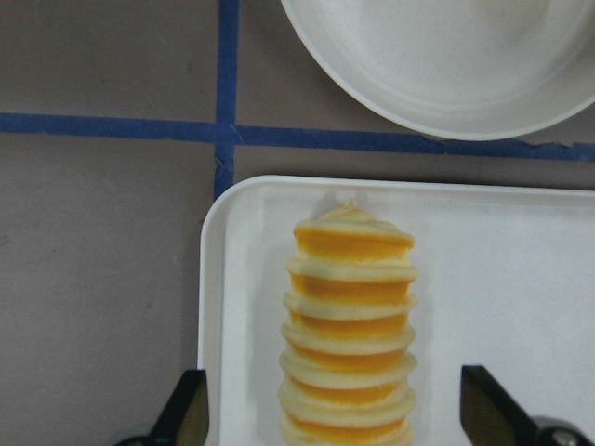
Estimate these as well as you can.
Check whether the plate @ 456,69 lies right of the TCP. Yes.
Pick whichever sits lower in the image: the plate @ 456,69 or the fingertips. The fingertips.
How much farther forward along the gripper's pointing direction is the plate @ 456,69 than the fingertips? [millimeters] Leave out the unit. 77
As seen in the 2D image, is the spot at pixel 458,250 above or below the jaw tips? Above.
